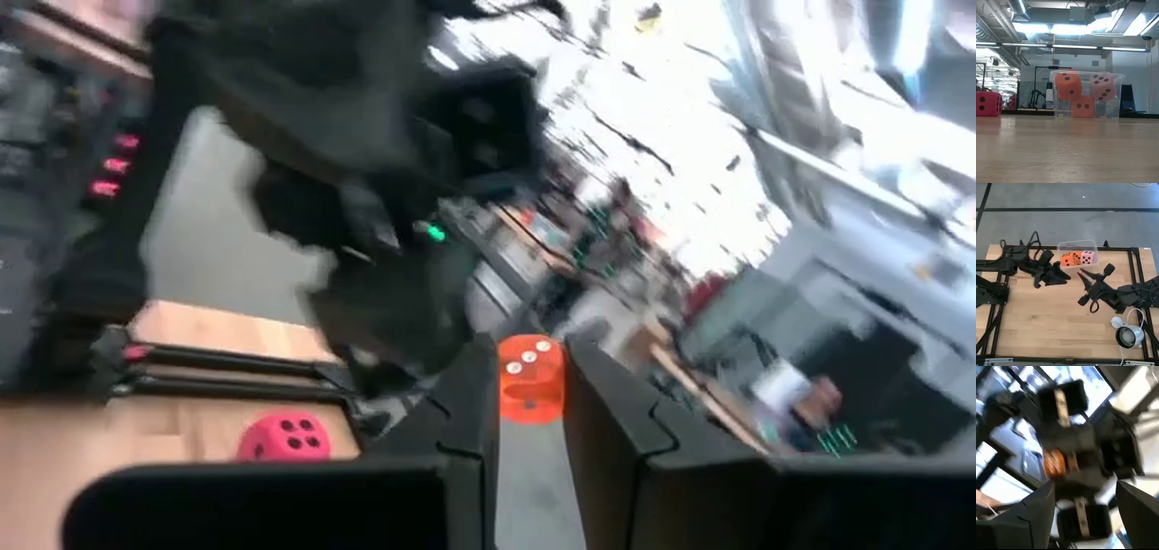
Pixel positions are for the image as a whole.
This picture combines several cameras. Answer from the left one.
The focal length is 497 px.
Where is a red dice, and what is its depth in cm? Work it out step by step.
Position in the image: (285, 437)
Endpoints: (243, 435), (328, 435)
Apparent size = 328 - 243 = 85 px
True size ~ 9.5 cm
Distance from the camera = focal length * true size / apparent size = 497 * 9.5 / 85 = 55.5 cm
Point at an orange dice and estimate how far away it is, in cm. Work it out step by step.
Position in the image: (531, 379)
Endpoints: (531, 335), (531, 424)
Apparent size = 424 - 335 = 89 px
True size ~ 1.8 cm
Distance from the camera = focal length * true size / apparent size = 497 * 1.8 / 89 = 10.1 cm
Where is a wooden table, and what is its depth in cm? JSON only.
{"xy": [92, 435], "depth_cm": 51.0}
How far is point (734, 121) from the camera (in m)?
4.13
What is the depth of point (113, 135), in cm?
157.1
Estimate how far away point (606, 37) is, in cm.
411.1
